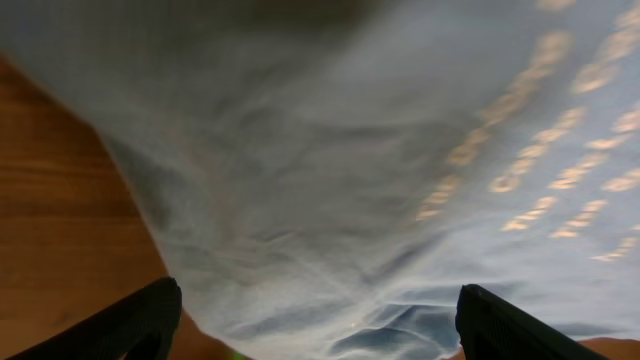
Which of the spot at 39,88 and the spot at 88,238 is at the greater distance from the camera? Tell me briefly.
The spot at 88,238, I'd say.
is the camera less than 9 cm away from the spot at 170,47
Yes
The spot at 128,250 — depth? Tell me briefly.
Estimated at 13.4 cm.
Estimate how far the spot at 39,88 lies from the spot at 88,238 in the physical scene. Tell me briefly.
That's roughly 7.1 cm.
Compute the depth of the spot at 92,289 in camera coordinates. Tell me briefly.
Depth: 16.0 cm.
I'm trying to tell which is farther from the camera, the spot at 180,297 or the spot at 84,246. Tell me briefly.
The spot at 84,246 is deeper.
